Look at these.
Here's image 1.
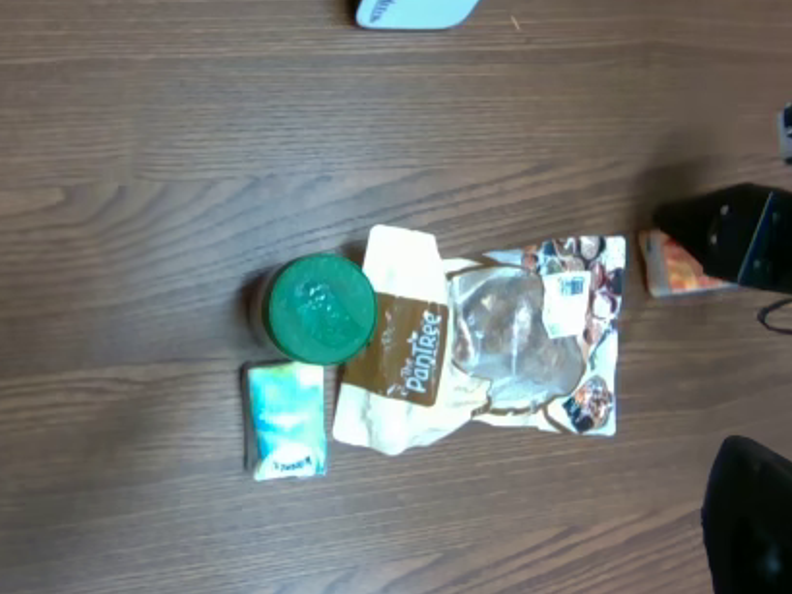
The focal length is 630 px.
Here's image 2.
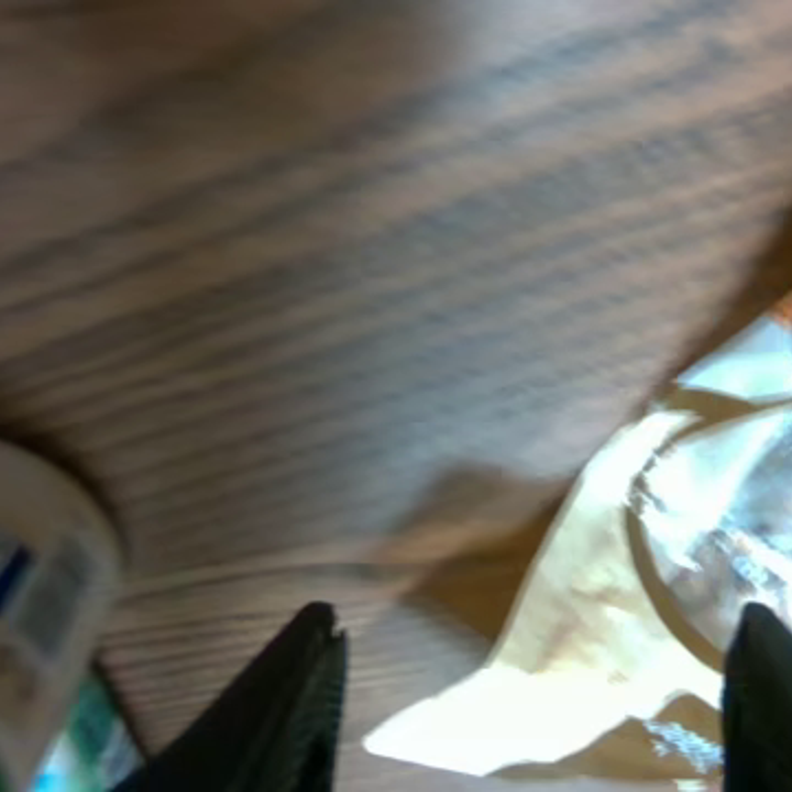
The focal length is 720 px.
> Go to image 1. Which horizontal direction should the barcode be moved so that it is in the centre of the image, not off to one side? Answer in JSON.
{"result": "left"}
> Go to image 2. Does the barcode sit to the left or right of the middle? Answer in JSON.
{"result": "left"}
